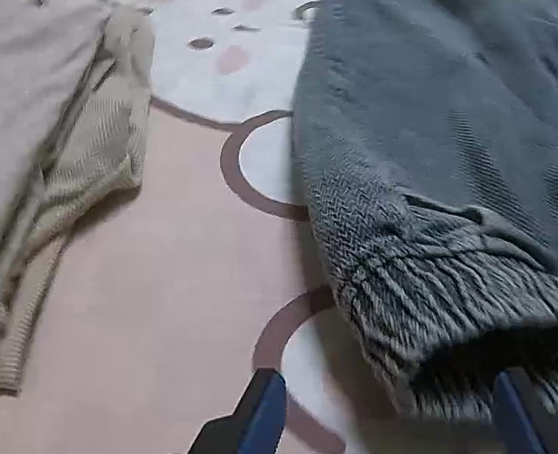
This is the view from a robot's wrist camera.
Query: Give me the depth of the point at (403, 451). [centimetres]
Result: About 14.4 centimetres.
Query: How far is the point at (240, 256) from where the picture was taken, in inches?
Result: About 8.3 inches.
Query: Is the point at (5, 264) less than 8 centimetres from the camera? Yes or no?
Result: No.
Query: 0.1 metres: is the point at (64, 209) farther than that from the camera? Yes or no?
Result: Yes.
